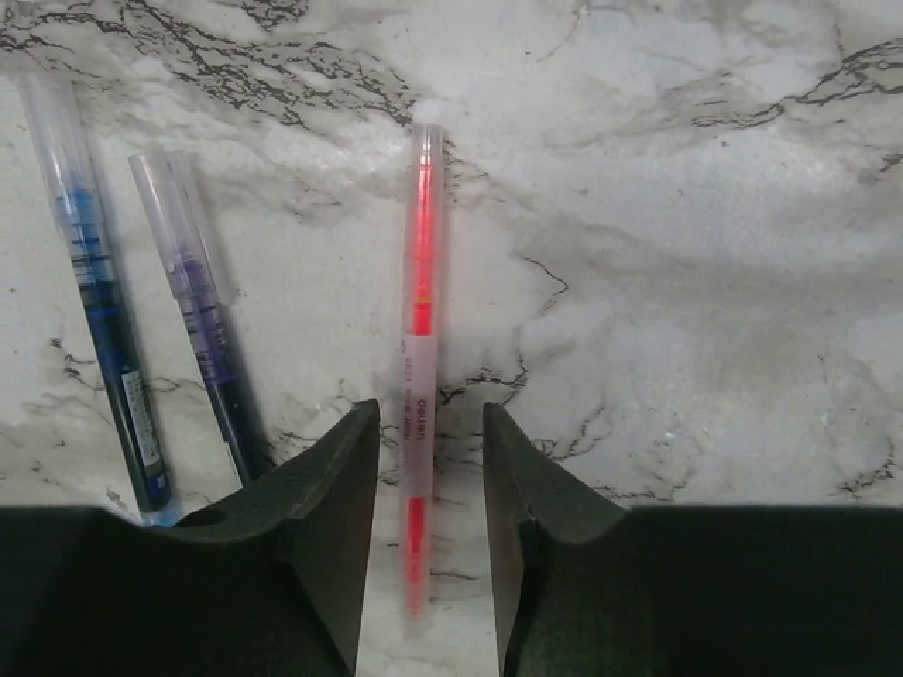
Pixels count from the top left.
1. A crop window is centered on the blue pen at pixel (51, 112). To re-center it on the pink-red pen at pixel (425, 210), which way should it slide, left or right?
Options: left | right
right
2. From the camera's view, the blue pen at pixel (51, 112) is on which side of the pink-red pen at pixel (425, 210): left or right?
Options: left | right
left
